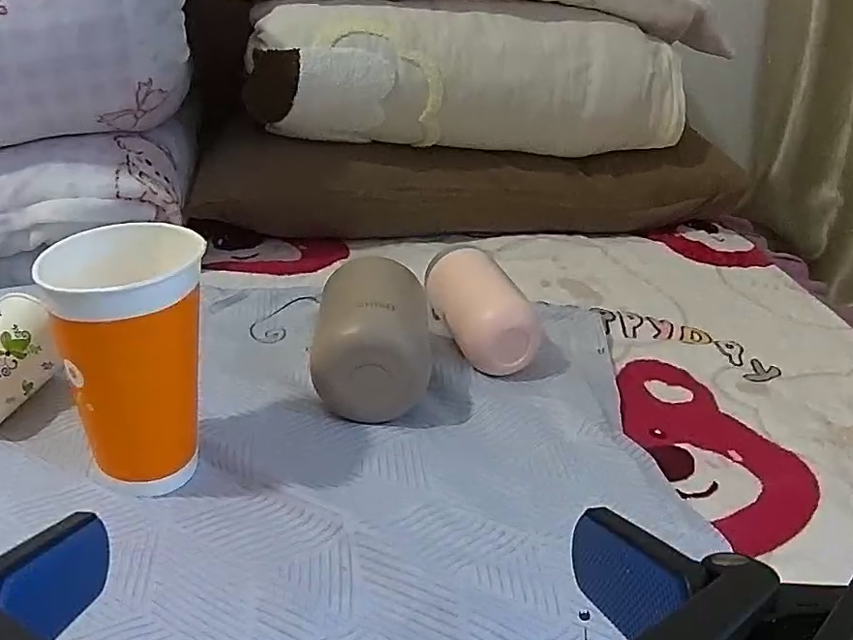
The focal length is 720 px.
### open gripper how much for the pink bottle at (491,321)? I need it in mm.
Probably around 58mm.

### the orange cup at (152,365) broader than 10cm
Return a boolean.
False

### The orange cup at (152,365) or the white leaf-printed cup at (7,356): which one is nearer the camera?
The closer one is the orange cup.

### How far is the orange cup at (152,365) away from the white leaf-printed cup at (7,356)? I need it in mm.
Best guess: 140mm.

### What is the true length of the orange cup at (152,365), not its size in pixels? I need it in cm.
14.5cm or so.

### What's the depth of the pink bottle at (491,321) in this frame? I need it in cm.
Looks like 48.2cm.

